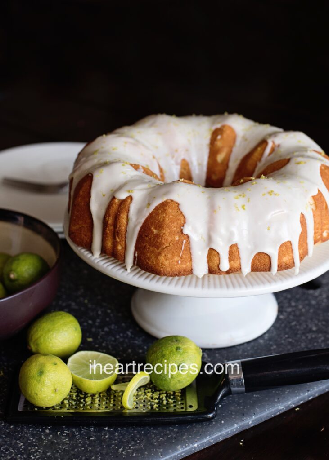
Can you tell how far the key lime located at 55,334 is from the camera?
32.5 inches

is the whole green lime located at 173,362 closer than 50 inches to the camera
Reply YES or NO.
YES

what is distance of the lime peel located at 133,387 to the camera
30.7 inches

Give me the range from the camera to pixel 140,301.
36.3 inches

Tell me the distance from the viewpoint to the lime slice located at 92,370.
31.7 inches

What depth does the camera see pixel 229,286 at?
31.4 inches

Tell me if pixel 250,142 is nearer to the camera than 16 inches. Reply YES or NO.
NO

